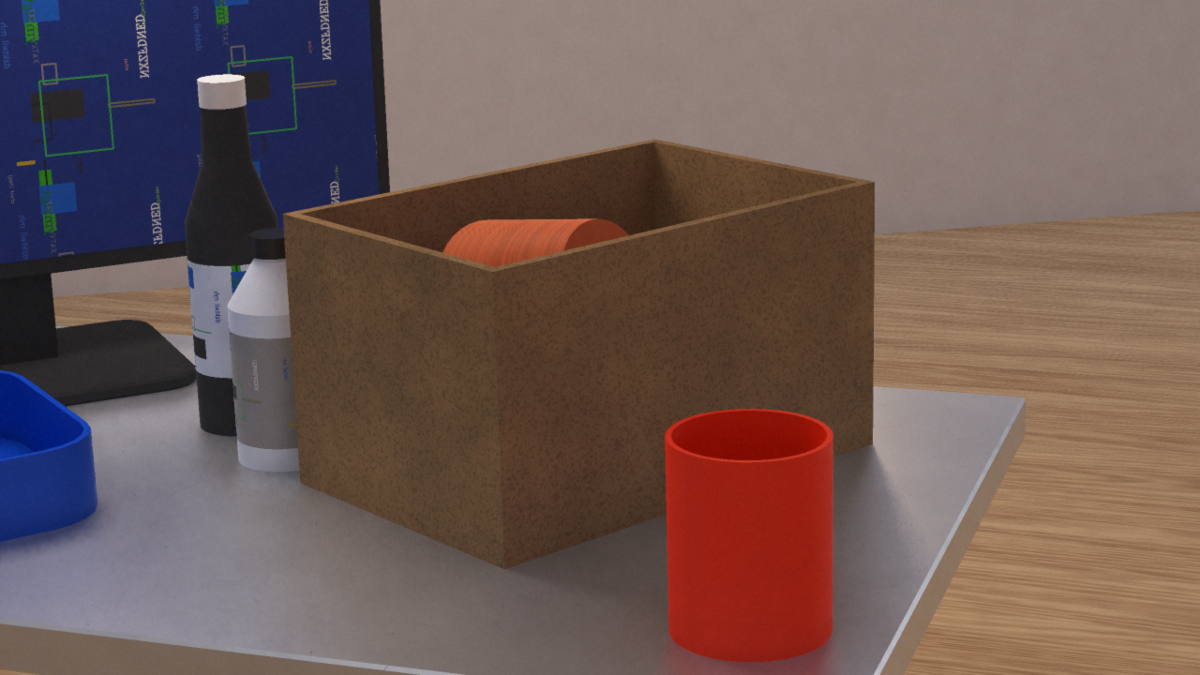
From the viewpoint of this photo, the mug at [749, 533] is 1.14 m away.
Along the camera's viewing axis, the point at [77, 257] is 1.66 m out.
For the point at [159, 481] versus the point at [19, 651], the deeper object is the point at [159, 481].
